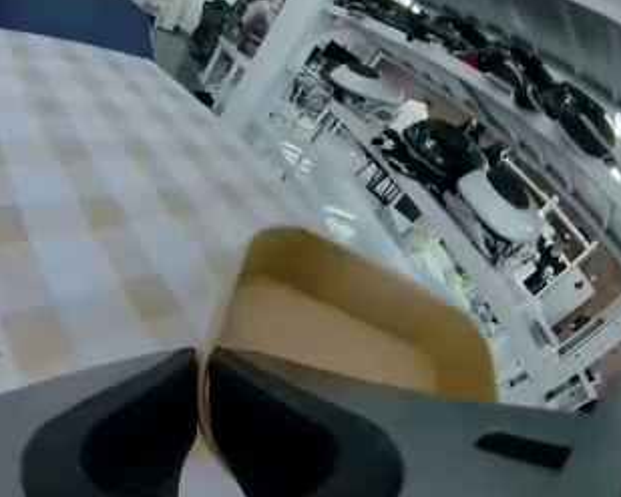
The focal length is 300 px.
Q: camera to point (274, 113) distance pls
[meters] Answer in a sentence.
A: The z-distance from the camera to point (274, 113) is 1.982 meters.
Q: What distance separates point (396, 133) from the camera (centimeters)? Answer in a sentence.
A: The depth of point (396, 133) is 112.0 centimeters.
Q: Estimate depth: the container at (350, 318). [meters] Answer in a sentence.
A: The camera is separated from the container at (350, 318) by 0.177 meters.
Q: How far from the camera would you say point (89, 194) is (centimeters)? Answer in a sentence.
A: Point (89, 194) has a depth from the camera of 16.8 centimeters.
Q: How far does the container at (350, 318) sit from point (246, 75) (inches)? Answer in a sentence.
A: The distance of point (246, 75) from the container at (350, 318) is about 82.7 inches.
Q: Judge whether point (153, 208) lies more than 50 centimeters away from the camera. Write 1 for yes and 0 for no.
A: 0
